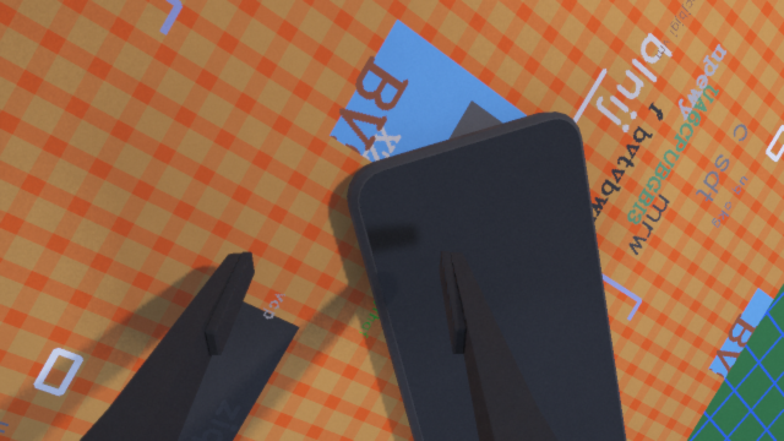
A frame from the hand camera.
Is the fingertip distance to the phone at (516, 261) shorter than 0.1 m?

yes

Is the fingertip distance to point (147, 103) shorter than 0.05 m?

no

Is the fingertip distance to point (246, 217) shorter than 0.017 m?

no

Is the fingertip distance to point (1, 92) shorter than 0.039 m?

no

